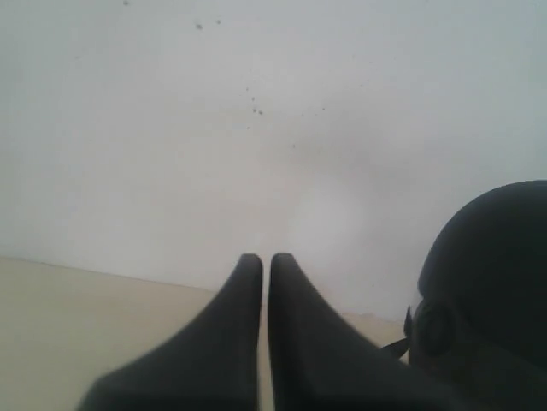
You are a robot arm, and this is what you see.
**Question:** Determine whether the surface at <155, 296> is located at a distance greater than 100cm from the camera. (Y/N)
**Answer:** N

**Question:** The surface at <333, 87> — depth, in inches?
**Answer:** Estimated at 23.7in.

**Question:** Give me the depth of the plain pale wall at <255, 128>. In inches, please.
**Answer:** 24.2in, roughly.

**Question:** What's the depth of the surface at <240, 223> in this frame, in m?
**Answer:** Roughly 0.671m from the viewpoint.

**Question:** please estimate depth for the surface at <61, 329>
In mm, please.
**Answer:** I'd say 551mm.

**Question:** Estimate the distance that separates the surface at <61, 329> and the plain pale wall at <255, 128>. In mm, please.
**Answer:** I get 372mm.

